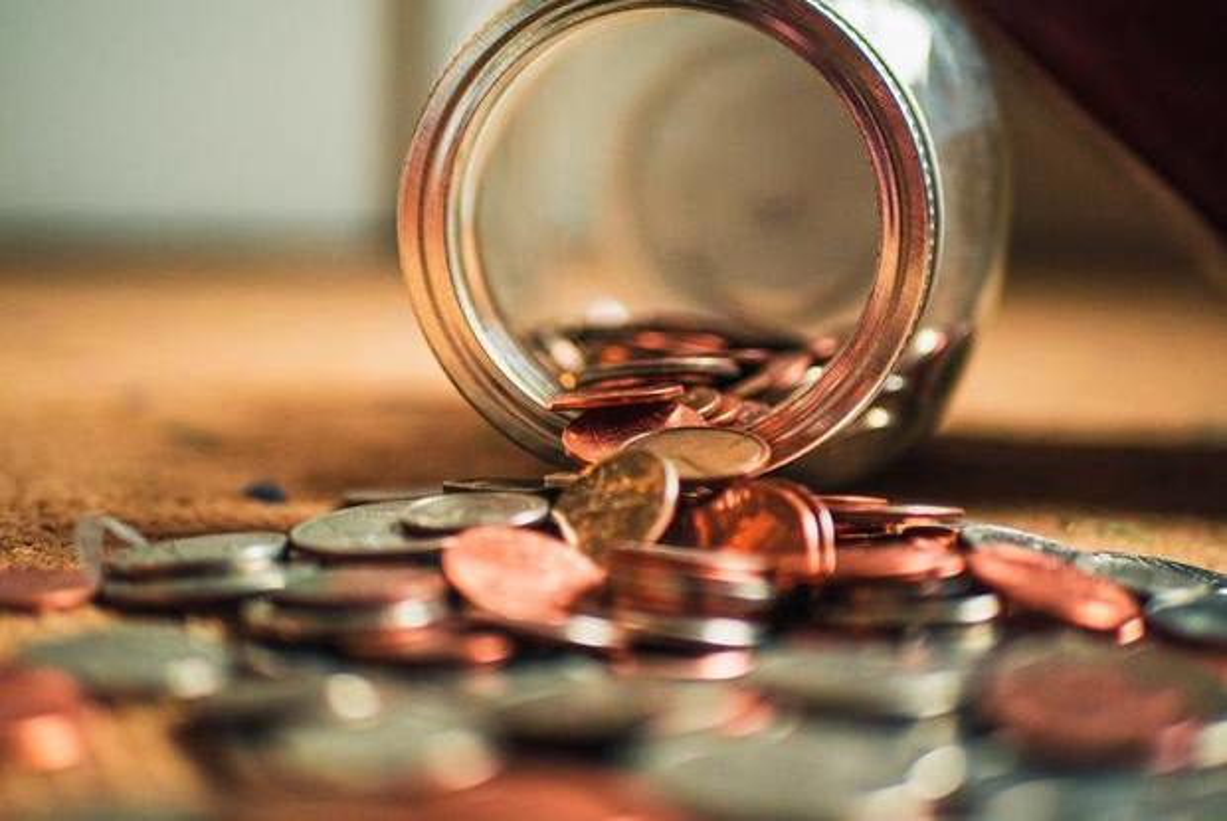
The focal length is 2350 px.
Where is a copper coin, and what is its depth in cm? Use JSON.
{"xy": [1055, 588], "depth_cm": 27.0}
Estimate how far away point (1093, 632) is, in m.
0.267
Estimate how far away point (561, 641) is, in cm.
25.5
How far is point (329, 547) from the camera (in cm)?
28.6
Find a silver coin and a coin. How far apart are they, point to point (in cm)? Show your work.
Silver coin: pixel (384, 754), depth: about 22.4 cm
Coin: pixel (135, 661), depth: about 25.1 cm
Difference in the image plane: about 3.0 cm
Depth difference = 25.1 - 22.4 = 2.7 cm
Total distance = sqrt(difference in the image plane^2 + depth difference^2) = sqrt(3.0^2 + 2.7^2) = 4.0 cm
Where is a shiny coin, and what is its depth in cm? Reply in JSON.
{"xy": [863, 681], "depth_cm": 24.3}
